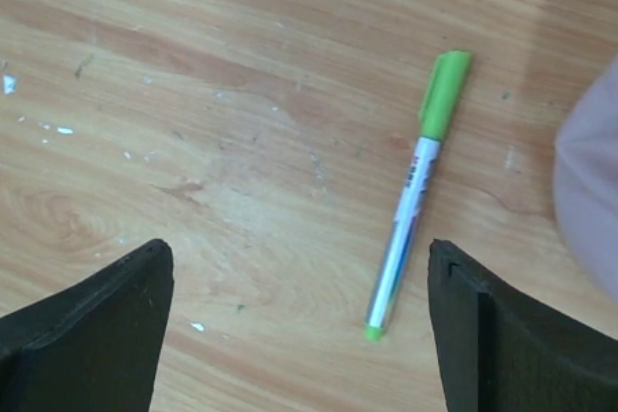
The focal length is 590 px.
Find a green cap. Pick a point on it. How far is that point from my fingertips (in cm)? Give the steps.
Where the fingertips would meet: pixel (299, 254), depth ≈ 14.9 cm
Green cap: pixel (451, 63), depth ≈ 26.5 cm
Forward = object depth - fingertip depth = 26.5 - 14.9 = 11.6 cm
Right of the fingertips ≈ 6.3 cm
Down from the fingertips ≈ -7.0 cm
Total distance = sqrt(forward^2 + right^2 + down^2) = sqrt(11.6^2 + 6.3^2 + (-7.0)^2) = 14.9 cm
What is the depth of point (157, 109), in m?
0.302
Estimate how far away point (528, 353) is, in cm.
7.9
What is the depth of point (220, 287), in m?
0.302
